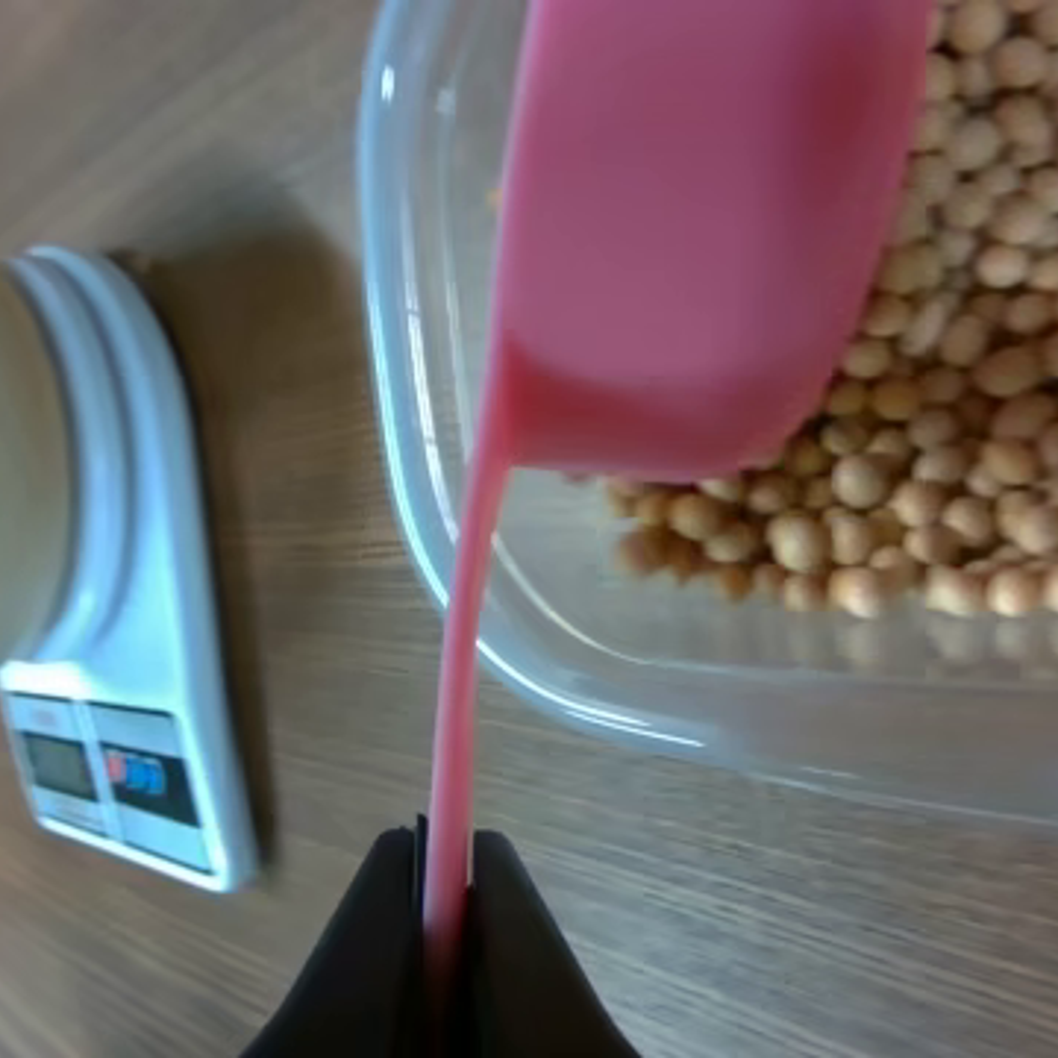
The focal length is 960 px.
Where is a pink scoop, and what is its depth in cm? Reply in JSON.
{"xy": [712, 113], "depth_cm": 9.2}
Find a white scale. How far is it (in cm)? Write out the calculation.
Pixel: (113, 692)
Opposite edges: (51, 249), (139, 863)
Apparent span = √((139 - 51)² + (863 - 249)²) = 620 px
True span ≈ 21.3 cm
Depth = focal length · true span / apparent span = 960 · 21.3 / 620 = 33.0 cm
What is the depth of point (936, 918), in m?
0.160
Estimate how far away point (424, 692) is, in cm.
24.5
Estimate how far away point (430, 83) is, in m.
0.130
